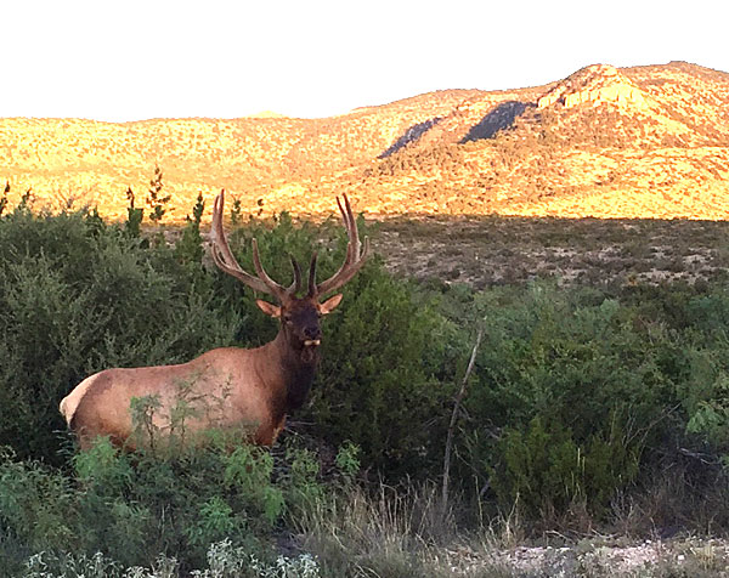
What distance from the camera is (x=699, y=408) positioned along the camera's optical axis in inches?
232

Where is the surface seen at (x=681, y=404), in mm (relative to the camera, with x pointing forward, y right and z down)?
(6469, 2504, 918)

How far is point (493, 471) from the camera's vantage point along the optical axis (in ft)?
18.5

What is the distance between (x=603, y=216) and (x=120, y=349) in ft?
152

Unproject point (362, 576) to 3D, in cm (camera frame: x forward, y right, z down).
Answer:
(425, -1, 149)

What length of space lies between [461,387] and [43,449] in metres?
3.14

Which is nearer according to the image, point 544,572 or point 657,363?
point 544,572

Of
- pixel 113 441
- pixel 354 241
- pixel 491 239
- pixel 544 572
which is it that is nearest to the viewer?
pixel 544 572

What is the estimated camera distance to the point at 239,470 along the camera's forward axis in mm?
4570

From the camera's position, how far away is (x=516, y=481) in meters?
5.51

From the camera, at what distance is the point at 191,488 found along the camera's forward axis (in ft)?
15.6

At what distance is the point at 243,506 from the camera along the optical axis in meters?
4.68

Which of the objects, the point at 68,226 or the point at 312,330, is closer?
the point at 312,330

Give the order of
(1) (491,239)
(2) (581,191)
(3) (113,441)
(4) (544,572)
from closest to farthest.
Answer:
(4) (544,572) < (3) (113,441) < (1) (491,239) < (2) (581,191)

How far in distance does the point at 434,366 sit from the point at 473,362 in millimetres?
943

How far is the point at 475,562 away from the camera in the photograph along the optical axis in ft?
14.4

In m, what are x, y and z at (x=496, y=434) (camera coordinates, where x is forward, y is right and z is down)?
(6.59, 1.06, 1.17)

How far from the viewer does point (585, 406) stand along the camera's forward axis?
6223mm

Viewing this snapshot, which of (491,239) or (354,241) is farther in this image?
(491,239)

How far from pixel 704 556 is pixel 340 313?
11.8 feet

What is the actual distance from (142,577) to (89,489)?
0.75 metres

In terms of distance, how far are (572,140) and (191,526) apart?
7065 cm

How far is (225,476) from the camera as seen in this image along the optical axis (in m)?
4.56
